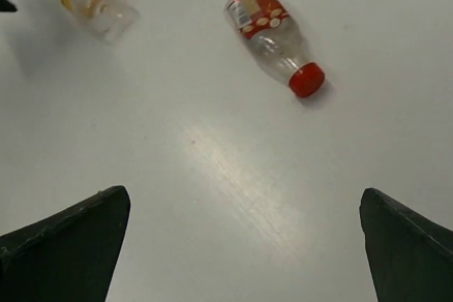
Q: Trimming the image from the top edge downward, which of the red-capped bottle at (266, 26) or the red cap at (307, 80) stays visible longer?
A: the red cap
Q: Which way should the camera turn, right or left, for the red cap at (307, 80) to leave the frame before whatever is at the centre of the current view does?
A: left
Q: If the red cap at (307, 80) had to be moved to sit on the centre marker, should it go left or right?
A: left
